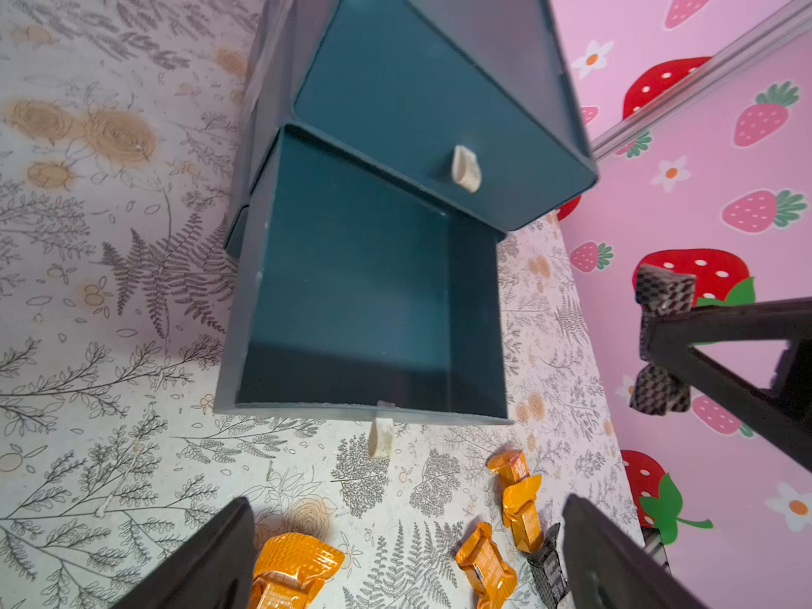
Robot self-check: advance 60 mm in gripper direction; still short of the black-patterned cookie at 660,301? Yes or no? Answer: Yes.
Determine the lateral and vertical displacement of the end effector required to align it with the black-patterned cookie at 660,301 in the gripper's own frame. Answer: Move 11.3 cm to the right and 2.3 cm up.
